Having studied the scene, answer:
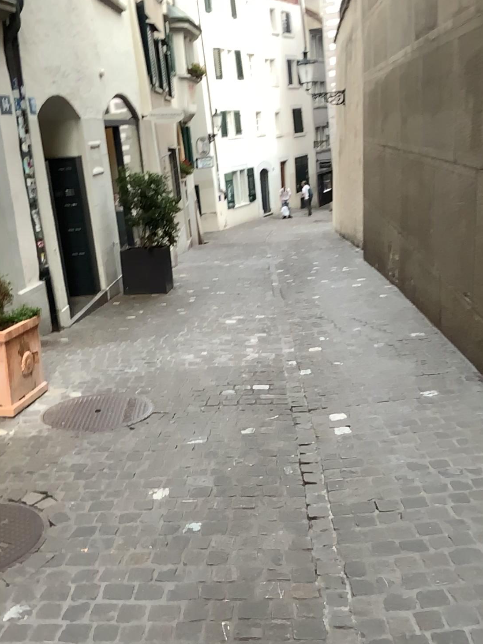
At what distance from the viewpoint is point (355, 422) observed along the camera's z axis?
397cm

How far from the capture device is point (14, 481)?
3.47 metres

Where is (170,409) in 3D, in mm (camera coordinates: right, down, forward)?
(-450, 549, 4420)

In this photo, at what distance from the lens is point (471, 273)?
4602 mm

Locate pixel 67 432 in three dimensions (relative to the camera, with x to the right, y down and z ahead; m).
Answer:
(-1.03, 0.65, 4.12)

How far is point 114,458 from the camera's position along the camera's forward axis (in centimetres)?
370

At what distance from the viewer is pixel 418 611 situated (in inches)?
90.9

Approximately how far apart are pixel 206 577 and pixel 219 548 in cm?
21

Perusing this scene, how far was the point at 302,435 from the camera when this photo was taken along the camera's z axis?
12.7 feet

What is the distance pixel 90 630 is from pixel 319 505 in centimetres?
116

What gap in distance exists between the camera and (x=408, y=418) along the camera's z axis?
3941 millimetres

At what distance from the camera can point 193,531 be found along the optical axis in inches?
114

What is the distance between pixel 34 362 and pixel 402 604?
10.8 feet

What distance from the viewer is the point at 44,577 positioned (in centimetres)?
262

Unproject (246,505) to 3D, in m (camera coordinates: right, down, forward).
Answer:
(0.02, 0.81, 3.11)
